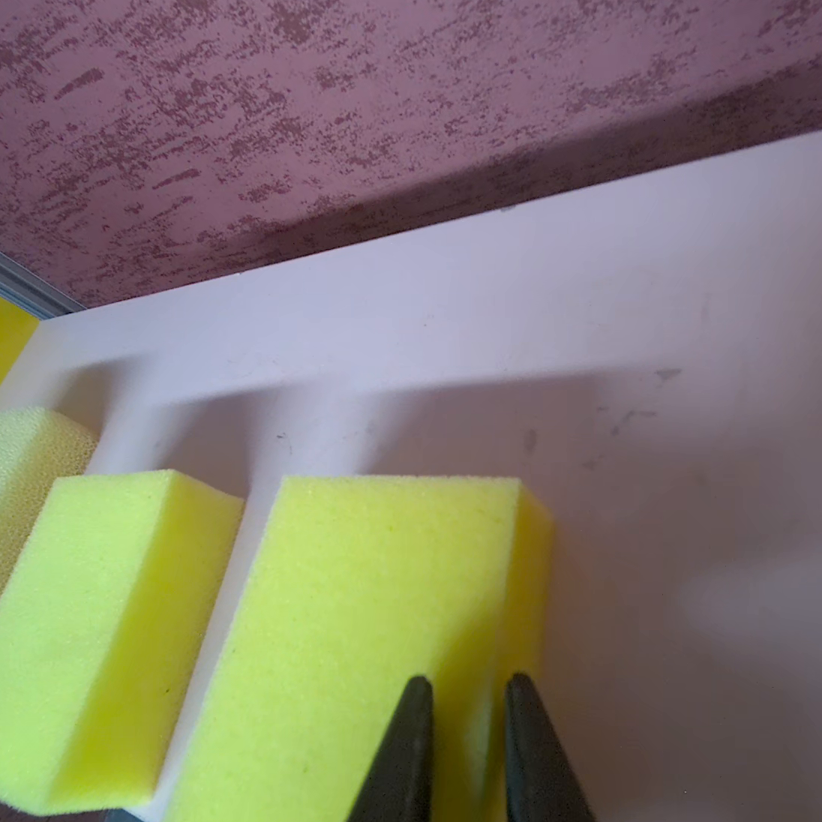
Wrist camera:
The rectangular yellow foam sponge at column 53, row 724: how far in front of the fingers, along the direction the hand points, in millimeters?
25 millimeters

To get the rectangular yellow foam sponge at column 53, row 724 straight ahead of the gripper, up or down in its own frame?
down

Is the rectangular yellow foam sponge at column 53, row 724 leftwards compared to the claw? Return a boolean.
true

